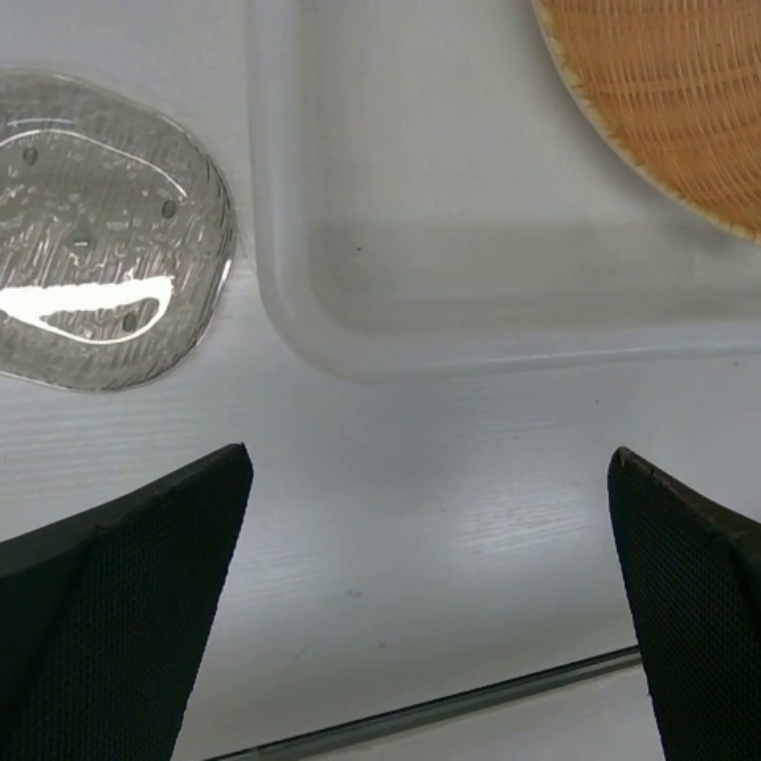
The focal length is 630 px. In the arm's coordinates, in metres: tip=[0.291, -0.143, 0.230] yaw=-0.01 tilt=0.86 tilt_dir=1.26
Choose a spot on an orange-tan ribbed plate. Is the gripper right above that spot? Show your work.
Orange-tan ribbed plate: at (701, 87)
Where the gripper would land: (316, 390)
Error right in the picture ~ 0.234 m
Error up in the picture ~ 0.188 m
Picture right, in the arm's axes = (cos(yaw), sin(yaw)) = (cos(-0.01), sin(-0.01)) = (1.000, -0.010)
Picture up, in the arm's axes = (-sin(yaw), cos(yaw)) = (0.010, 1.000)
Move = error right * picture right + error up * picture up = 0.234 * (1.000, -0.010) + 0.188 * (0.010, 1.000) = (0.236, 0.186) m
New position = tip + move = (0.291, -0.143) + (0.236, 0.186) = (0.527, 0.043) m
Length of the move = sqrt(0.236**2 + 0.186**2) = 0.300 m
Lined up (within 0.02 m)? 0.300 >= 0.02, so no
